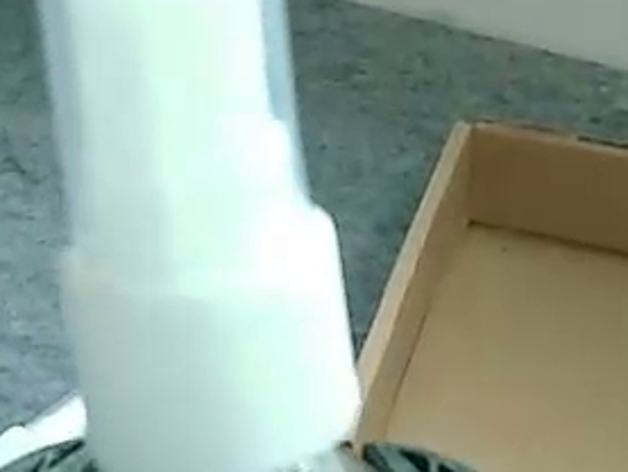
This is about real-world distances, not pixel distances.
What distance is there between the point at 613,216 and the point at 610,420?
0.265 ft

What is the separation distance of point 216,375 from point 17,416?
22.9 cm

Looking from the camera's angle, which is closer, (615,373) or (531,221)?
(615,373)

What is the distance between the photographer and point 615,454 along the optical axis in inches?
11.50

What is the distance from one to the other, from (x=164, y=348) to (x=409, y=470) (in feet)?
0.13

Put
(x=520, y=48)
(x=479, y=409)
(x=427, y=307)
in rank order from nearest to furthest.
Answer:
1. (x=479, y=409)
2. (x=427, y=307)
3. (x=520, y=48)

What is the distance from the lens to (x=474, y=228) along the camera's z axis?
1.213 feet

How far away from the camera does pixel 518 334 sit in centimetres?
32.9

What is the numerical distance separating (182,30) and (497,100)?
0.38 metres

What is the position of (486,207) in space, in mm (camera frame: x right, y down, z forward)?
(61, -10, 366)

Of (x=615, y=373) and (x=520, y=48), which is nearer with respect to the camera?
(x=615, y=373)

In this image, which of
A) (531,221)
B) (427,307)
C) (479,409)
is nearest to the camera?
(479,409)

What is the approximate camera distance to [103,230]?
3.30 inches

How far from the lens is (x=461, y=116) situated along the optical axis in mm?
430

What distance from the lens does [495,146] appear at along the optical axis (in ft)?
1.16

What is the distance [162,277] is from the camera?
8.2 centimetres

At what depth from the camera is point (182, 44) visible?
0.257ft

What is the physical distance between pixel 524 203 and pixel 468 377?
0.08 metres

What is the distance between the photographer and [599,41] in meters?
0.47

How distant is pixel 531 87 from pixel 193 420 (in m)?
0.39

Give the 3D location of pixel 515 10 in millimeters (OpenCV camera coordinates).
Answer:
(93, -104, 479)

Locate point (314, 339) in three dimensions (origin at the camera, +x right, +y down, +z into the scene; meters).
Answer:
(0.000, 0.009, 0.087)
